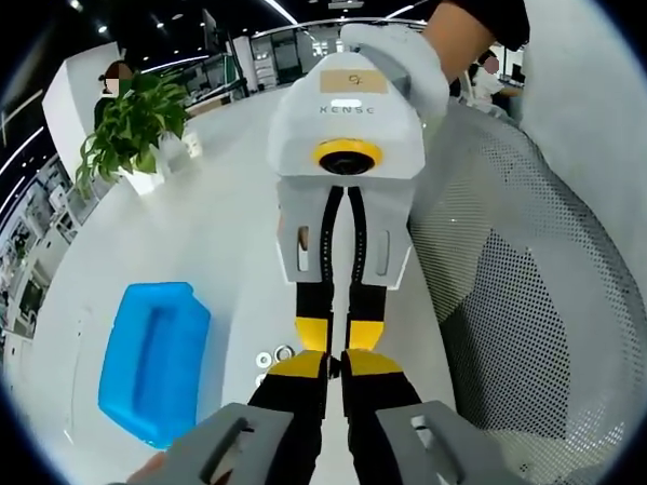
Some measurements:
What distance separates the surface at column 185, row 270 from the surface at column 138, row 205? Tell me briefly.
Looks like 40.8 cm.
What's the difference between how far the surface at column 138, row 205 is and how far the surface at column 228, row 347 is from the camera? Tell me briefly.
Close to 28.3 cm.
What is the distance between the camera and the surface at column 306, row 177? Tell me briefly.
That's 12.9 cm.
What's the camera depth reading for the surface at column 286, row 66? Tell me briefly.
Looks like 439.6 cm.
